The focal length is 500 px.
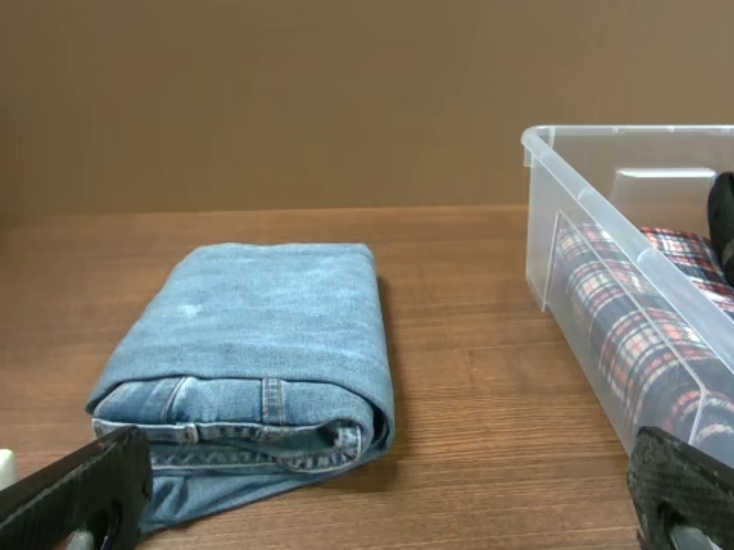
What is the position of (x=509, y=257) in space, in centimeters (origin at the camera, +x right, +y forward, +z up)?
(14.6, 50.0, 1.8)

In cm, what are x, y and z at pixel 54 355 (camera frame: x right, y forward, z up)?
(-24.0, 39.3, -6.2)

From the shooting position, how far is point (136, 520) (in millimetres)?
93

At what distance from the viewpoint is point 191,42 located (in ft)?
1.734

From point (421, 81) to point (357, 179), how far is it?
5.32 inches

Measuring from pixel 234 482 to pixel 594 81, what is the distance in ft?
1.755

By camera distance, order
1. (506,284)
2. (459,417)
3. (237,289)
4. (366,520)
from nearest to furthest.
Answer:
1. (366,520)
2. (459,417)
3. (237,289)
4. (506,284)

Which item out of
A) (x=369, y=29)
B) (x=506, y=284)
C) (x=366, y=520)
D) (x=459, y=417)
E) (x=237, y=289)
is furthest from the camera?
(x=369, y=29)

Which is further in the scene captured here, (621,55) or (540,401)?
(621,55)

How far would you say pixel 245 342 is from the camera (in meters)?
0.317

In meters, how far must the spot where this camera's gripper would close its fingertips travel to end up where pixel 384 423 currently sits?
0.193

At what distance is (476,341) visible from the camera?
1.272ft

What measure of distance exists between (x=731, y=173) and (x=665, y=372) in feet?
0.896

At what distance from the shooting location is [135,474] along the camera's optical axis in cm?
9.3

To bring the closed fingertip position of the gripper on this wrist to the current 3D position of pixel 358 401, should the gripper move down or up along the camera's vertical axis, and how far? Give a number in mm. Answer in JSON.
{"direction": "down", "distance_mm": 35}

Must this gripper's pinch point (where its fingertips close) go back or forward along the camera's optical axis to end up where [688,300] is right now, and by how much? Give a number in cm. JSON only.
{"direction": "forward", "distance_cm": 10.5}

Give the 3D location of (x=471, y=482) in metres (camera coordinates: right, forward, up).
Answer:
(0.060, 0.279, -0.118)

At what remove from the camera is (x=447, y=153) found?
1.924 feet

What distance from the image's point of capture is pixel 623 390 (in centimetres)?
28.3

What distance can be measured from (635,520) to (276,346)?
0.738 feet

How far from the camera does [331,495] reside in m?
0.276

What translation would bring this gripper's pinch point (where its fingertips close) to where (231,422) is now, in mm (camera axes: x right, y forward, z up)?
(-74, 165, -42)

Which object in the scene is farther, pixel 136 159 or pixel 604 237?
pixel 136 159

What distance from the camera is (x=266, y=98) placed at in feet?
1.830

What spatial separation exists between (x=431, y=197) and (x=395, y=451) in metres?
0.380

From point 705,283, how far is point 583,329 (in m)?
0.108

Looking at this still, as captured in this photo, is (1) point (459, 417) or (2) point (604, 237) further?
(1) point (459, 417)
